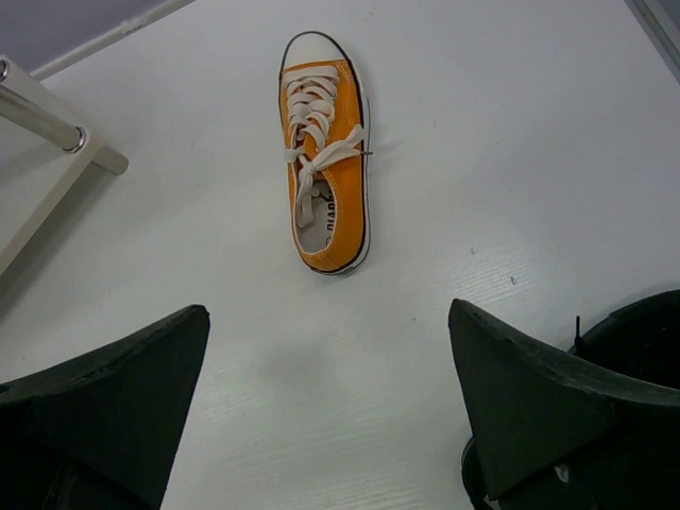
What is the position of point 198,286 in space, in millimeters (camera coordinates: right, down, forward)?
(-148, 29, 431)

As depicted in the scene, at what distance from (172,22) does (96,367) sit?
0.559 m

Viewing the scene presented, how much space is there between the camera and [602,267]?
1.122 feet

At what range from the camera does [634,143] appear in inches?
14.02

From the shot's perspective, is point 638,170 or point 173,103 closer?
point 638,170

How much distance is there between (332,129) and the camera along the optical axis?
14.63 inches

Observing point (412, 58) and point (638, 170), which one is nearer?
point (638, 170)

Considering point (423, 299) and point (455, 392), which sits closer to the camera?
point (455, 392)

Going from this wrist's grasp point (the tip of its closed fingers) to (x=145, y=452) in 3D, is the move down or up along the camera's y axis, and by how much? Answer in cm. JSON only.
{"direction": "down", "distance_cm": 2.8}

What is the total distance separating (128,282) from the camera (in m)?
0.454

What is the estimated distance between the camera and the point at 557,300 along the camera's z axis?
345 millimetres

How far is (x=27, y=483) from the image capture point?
0.065 metres

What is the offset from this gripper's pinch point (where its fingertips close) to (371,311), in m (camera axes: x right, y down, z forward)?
(0.032, 0.030, 0.233)

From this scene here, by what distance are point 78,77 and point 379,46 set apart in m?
0.398

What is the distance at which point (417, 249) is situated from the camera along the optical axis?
1.258 feet

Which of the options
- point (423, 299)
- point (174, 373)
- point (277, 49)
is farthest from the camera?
point (277, 49)

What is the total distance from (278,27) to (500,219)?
33.0cm

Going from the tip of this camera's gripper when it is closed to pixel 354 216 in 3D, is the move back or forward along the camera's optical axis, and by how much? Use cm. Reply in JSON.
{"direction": "forward", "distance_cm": 21.0}

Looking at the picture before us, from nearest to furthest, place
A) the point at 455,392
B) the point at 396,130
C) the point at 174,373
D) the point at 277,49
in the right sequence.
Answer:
the point at 174,373 → the point at 455,392 → the point at 396,130 → the point at 277,49

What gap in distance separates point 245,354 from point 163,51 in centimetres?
38.6

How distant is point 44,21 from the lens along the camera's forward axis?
1.710ft

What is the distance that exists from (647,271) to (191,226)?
42.4 cm

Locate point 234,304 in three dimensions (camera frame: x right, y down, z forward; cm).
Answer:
(-10.7, 4.6, 41.7)

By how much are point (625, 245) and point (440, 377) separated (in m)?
0.187

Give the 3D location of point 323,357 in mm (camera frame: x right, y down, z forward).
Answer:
(-17, 91, 384)

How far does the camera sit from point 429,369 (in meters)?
0.359

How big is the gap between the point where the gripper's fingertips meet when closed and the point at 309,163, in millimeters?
224
